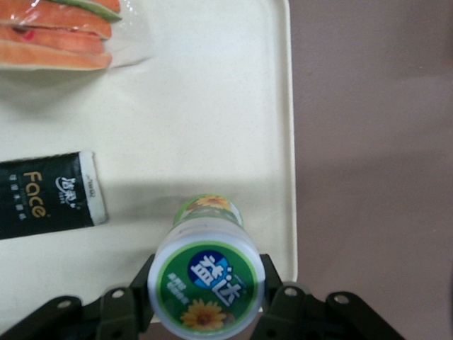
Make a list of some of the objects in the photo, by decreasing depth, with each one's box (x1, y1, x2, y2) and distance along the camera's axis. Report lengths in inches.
- white tray: [0, 0, 297, 332], 8.3 in
- black tissue packet: [0, 152, 107, 239], 7.2 in

